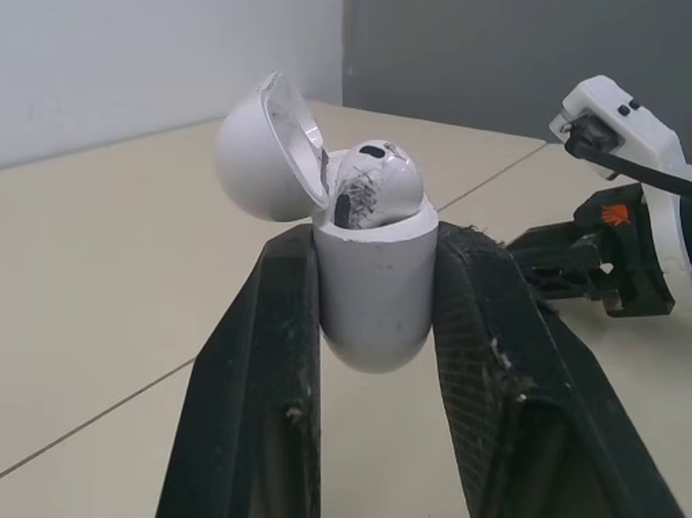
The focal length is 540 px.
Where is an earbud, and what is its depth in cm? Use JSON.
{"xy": [378, 185], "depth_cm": 8.0}
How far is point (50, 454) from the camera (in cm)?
22.1
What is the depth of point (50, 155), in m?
0.614
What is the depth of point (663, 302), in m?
0.241
